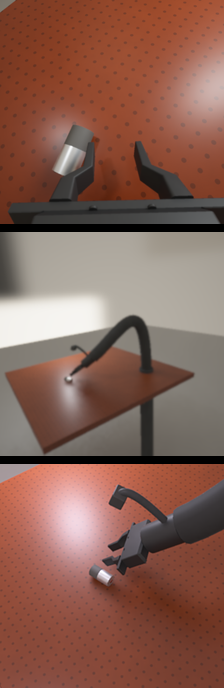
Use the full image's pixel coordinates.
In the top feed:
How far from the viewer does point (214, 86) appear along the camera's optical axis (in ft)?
0.677

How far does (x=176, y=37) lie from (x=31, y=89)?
224mm

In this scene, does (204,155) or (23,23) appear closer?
(204,155)

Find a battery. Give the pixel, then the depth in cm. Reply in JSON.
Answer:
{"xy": [73, 150], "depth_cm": 15.4}

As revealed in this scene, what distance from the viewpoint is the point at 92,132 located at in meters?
0.168

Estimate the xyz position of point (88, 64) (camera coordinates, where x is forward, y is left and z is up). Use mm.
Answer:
(226, 34, 69)

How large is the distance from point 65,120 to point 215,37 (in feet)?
0.794

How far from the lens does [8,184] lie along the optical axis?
167 millimetres

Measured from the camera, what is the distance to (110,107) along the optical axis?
199 mm

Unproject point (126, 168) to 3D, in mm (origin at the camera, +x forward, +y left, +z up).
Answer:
(171, -15, -61)

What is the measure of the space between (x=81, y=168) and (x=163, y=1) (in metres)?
0.297

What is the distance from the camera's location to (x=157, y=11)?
0.863 feet

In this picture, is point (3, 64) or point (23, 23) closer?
point (3, 64)

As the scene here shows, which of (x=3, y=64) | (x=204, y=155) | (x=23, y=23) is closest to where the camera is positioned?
(x=204, y=155)

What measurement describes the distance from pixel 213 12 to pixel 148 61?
0.461 feet

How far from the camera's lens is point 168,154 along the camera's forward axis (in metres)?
0.176

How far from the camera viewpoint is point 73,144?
0.156 m

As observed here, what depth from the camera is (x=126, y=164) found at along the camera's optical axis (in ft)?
0.566
